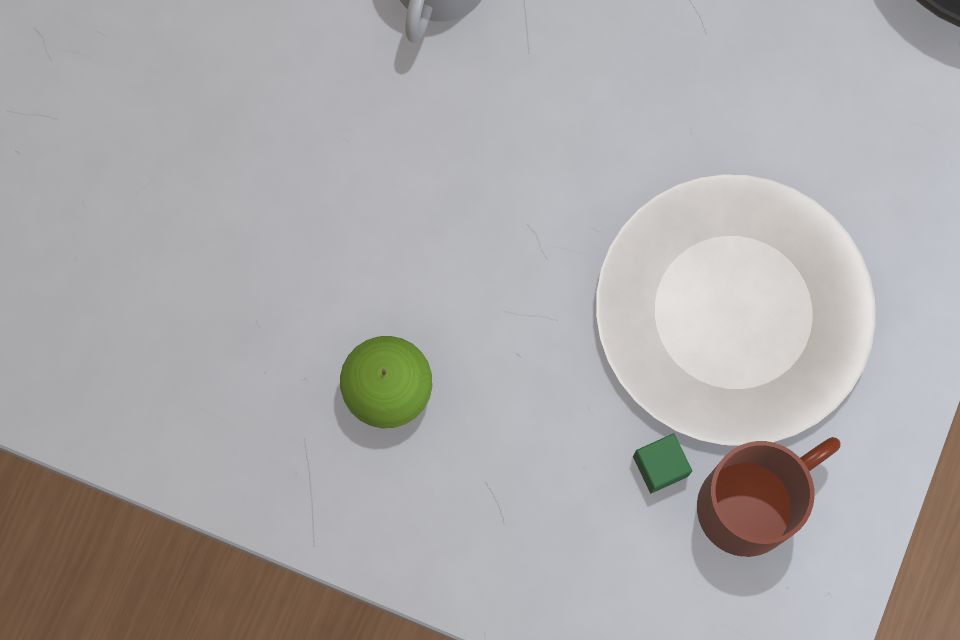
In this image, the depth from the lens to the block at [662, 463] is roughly 1.3 m.
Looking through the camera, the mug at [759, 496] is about 1.3 m away.
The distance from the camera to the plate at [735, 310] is 1.3 m.
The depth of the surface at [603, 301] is 1.3 m.
